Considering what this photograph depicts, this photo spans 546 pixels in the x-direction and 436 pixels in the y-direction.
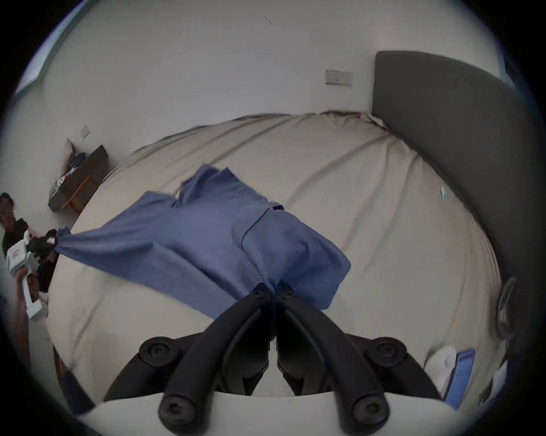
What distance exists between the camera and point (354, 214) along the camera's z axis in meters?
0.324

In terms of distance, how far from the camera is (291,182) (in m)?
0.412

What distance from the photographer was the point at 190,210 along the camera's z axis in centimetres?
37.3

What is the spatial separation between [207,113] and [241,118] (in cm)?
23.3

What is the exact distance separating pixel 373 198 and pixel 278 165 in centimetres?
28.4

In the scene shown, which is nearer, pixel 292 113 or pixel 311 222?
pixel 311 222

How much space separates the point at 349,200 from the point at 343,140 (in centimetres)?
36.5

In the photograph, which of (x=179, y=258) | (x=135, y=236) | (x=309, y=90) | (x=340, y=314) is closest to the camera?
(x=340, y=314)

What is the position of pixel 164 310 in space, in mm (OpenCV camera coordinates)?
(-201, 170, 223)

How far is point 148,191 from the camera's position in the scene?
1.532 feet

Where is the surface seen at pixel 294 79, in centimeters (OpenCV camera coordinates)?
(13.0, -83.0, 72.1)

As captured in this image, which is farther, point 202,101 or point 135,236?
point 202,101

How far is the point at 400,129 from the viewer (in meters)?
0.582

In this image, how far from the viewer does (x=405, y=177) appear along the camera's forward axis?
0.393m

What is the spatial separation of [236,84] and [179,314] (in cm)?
110.4

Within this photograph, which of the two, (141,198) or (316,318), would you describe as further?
(141,198)

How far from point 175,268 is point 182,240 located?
0.220ft

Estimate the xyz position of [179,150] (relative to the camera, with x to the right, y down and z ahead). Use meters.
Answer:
(-0.483, -0.350, 0.696)

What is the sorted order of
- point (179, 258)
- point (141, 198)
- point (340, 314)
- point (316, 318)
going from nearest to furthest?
point (316, 318), point (340, 314), point (179, 258), point (141, 198)

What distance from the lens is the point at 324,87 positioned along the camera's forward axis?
2.457 ft

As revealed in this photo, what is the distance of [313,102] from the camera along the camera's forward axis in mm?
834

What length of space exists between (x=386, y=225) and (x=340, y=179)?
6.85 inches

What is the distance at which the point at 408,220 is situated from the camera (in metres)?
0.295
